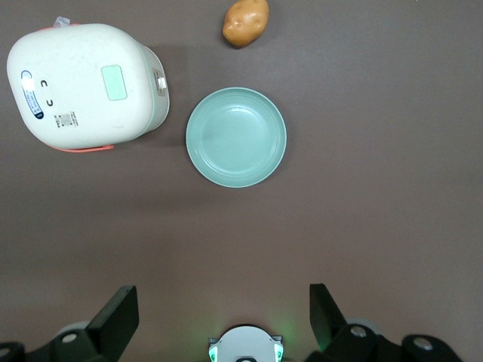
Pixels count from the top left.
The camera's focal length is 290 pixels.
Question: Please check if the panel at (113, 81)'s width goes beyond 1 cm.
Options: Yes | No
Answer: Yes

Question: What's your best estimate of how long the panel at (113, 81) is?
Options: 1.3 cm | 2.4 cm | 4.4 cm | 0.7 cm
Answer: 4.4 cm

